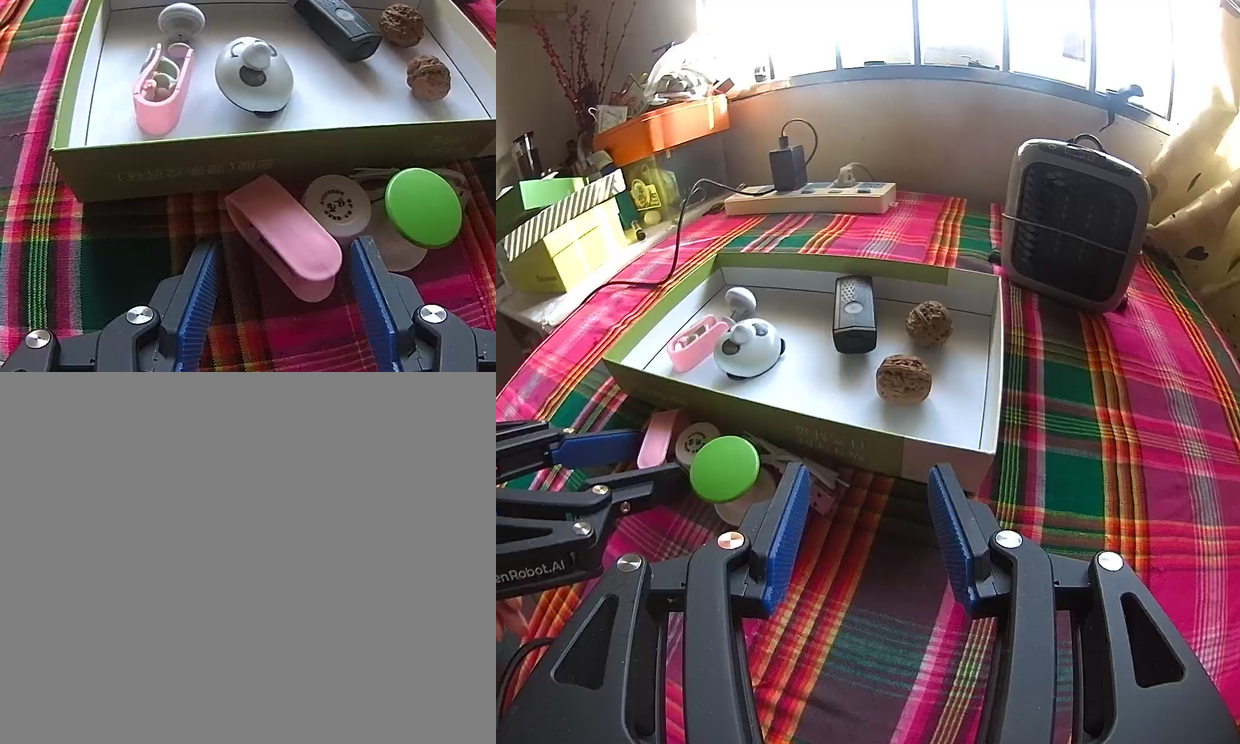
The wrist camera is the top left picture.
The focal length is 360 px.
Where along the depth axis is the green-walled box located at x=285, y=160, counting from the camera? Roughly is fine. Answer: approx. 5in
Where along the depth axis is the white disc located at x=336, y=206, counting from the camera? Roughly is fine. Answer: approx. 5in
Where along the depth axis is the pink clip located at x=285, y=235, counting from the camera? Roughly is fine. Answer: approx. 4in
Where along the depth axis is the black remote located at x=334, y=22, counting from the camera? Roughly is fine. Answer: approx. 8in
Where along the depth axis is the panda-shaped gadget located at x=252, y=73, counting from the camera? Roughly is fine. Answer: approx. 6in
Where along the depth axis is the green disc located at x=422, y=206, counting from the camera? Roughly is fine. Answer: approx. 5in
